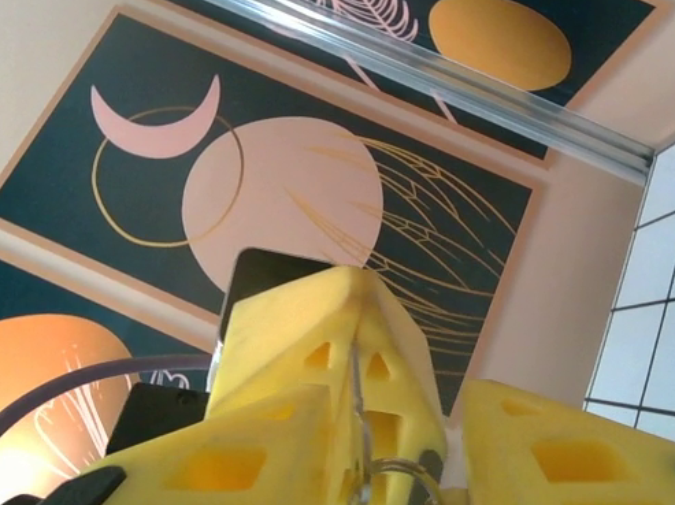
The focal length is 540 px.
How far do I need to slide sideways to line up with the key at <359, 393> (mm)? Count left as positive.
+7
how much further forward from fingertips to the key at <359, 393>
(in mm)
10
